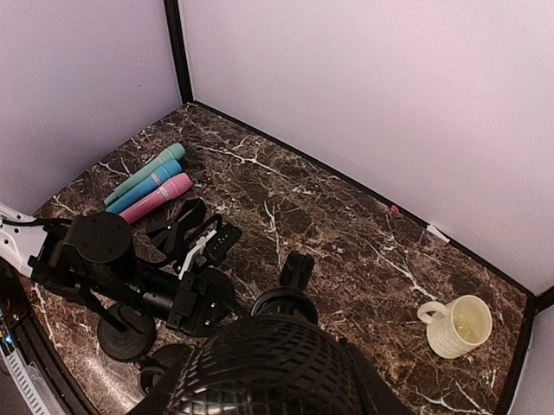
- Please give distance of the spot at (71,351) from the spot at (103,286). (Unit: inches)
- They're about 11.6 inches apart.
- Let me know the depth of the spot at (418,105). (Unit: inches)
- Roughly 18.7 inches.
- Of the two, the spot at (50,260) and the spot at (179,266), which one is farther back?
- Farther: the spot at (179,266)
- Estimate the distance from the camera to the spot at (103,286). (Unit: inches)
- I'd estimate 11.1 inches.
